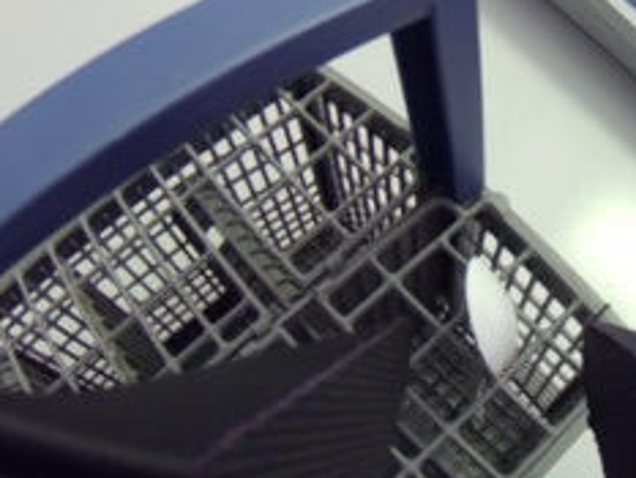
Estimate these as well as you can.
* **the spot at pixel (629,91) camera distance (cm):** 31.5
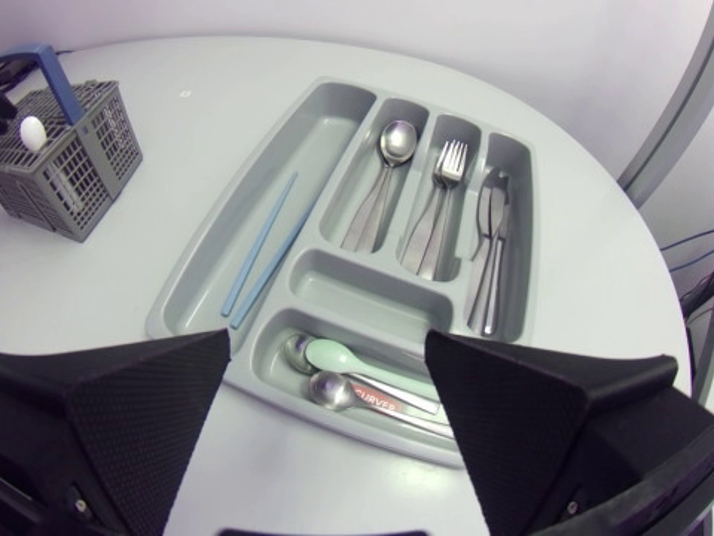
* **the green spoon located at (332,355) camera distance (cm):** 24.4
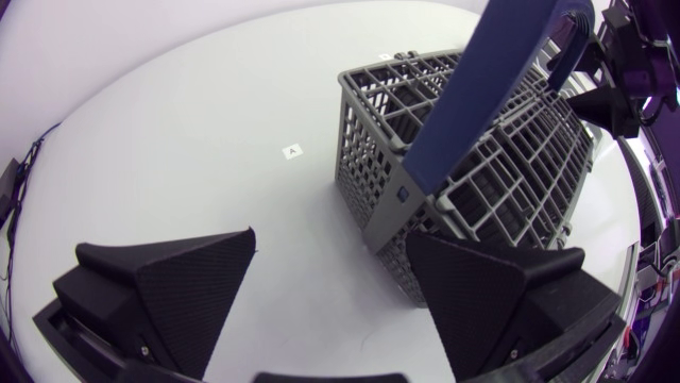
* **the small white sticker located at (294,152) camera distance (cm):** 24.5
